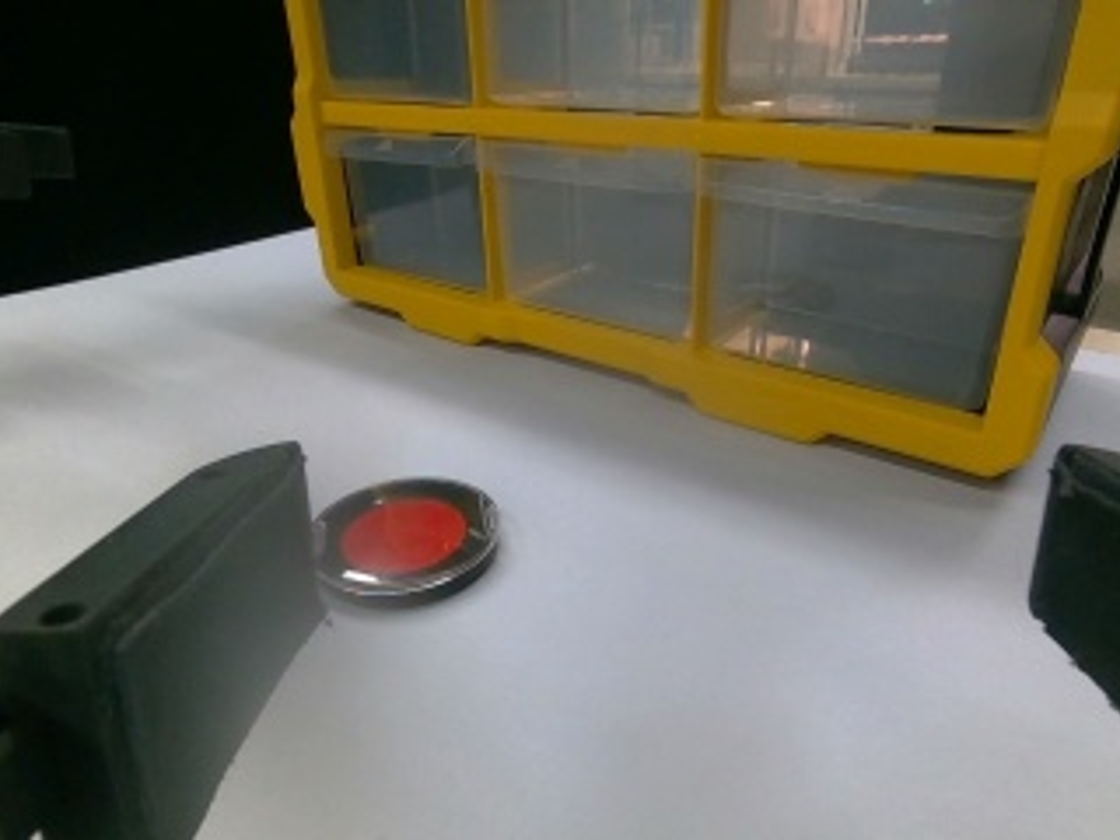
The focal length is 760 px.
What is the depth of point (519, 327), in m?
0.383
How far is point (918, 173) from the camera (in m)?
0.249
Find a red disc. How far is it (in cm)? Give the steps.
Position in the image: (407, 533)
Endpoints: (344, 535), (463, 535)
Apparent span = 463 - 344 = 119 px
True span ≈ 3.9 cm
Distance from the camera = focal length · true span / apparent span = 760 · 3.9 / 119 = 24.9 cm
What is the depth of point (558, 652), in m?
0.209
